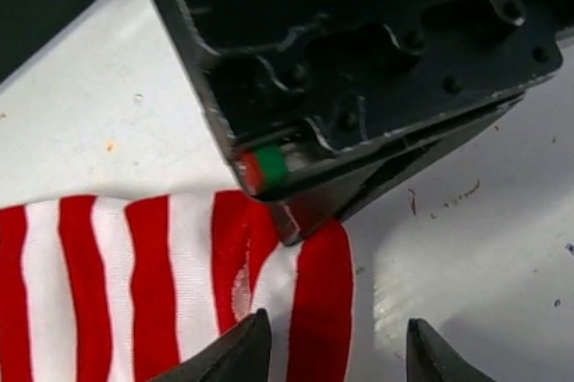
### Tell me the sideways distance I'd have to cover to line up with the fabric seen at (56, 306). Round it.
10 centimetres to the left

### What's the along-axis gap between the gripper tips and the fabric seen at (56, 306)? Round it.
3 centimetres

